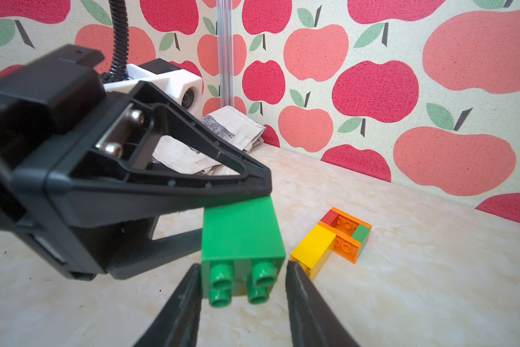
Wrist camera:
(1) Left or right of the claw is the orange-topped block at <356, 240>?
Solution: right
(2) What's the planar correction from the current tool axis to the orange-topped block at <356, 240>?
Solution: right: 16.9 cm; down: 14.9 cm
